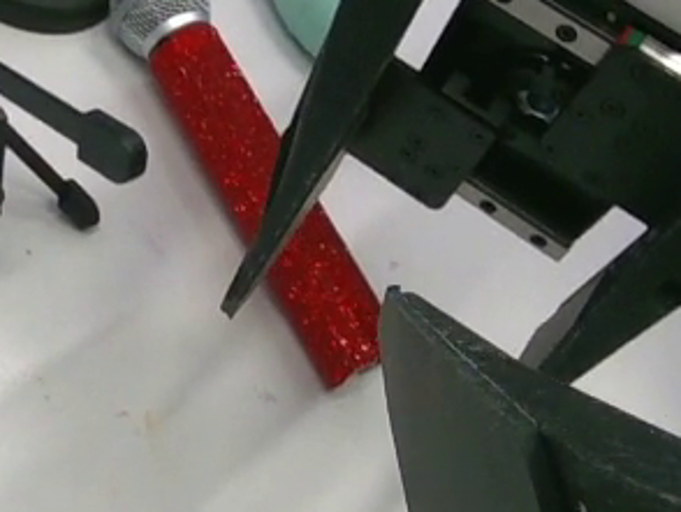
1. Which one is farther, camera-wise: the spot at (177, 17) or the spot at (38, 225)? Return JSON.
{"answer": "spot at (177, 17)"}
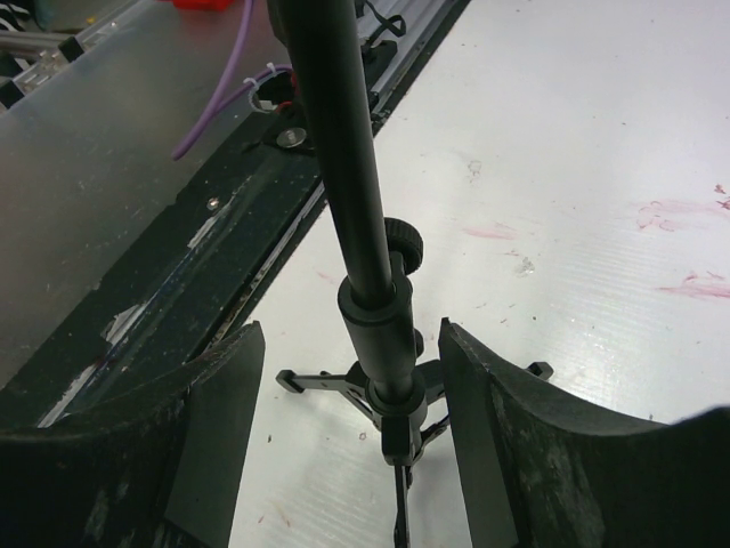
2. Which one is farther, camera-wise: the spot at (408, 33) or the spot at (705, 135)? Return JSON.
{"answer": "spot at (408, 33)"}
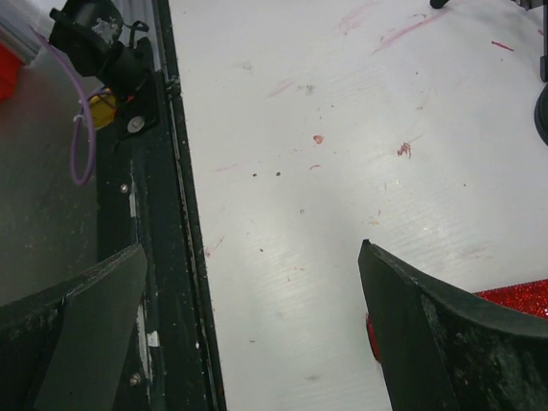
3. Which one is farther, camera-wise: the spot at (283, 39) or the spot at (331, 356)? Return JSON.
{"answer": "spot at (283, 39)"}
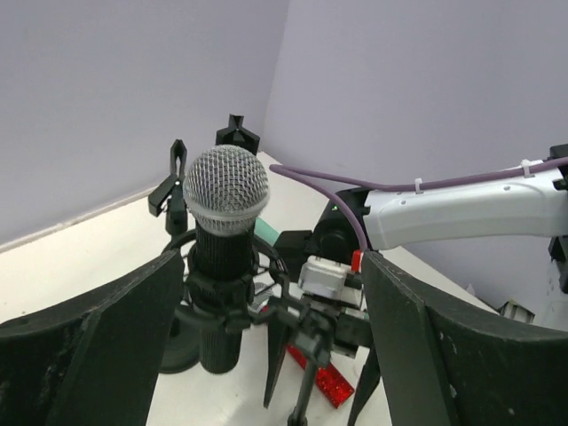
4. Which one is farther, camera-wise: the spot at (427, 141) or the spot at (323, 227)? Return JSON.
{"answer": "spot at (427, 141)"}
